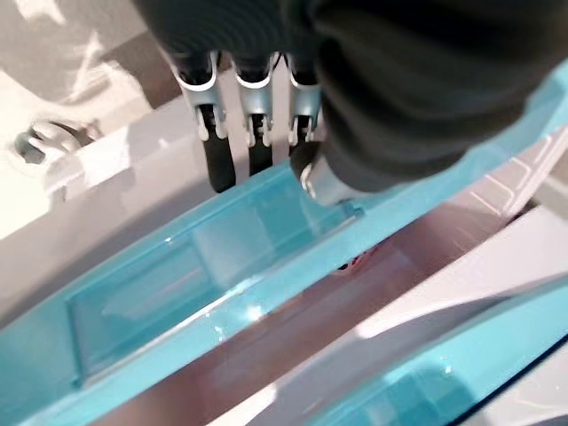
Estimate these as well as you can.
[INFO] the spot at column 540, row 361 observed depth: 148 millimetres.
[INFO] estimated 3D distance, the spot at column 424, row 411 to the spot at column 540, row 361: 69 millimetres.
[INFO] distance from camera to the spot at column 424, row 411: 144 millimetres.
